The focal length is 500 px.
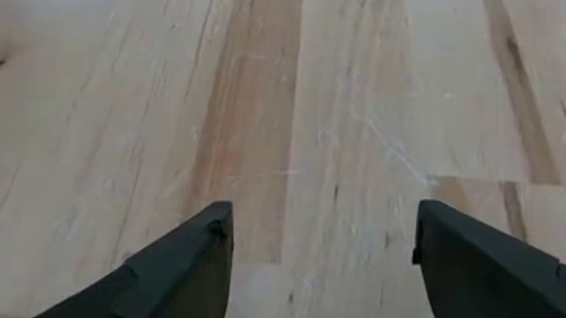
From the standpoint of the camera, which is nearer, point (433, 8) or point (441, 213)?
point (441, 213)

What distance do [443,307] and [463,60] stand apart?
0.407 feet

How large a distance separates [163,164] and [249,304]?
0.175ft

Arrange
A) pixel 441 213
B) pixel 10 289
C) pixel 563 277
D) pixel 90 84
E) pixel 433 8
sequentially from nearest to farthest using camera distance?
pixel 563 277 < pixel 441 213 < pixel 10 289 < pixel 90 84 < pixel 433 8

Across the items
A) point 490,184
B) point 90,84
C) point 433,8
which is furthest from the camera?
point 433,8

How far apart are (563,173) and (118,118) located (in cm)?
14.8

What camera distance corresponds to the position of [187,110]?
0.566 feet

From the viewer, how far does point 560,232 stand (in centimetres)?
14.8

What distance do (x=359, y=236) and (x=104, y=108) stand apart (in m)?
0.096

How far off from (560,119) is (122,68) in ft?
0.519

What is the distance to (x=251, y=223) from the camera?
5.81 inches

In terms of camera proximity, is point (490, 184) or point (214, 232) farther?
point (490, 184)

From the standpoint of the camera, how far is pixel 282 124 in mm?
170

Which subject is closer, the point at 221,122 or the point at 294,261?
the point at 294,261

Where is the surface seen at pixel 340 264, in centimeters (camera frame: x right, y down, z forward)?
(1.6, 2.9, 14.0)

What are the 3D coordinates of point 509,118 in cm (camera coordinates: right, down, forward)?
(7.9, -1.4, 17.4)

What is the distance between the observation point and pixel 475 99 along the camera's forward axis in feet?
0.587

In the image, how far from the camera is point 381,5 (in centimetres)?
21.1

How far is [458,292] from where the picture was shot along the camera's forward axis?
8.7cm

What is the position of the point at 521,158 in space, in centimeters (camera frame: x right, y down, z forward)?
(7.9, 0.0, 16.4)

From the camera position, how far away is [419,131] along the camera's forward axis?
16.9 cm

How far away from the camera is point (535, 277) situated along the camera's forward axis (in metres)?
0.071

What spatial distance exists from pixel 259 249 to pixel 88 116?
0.077 meters
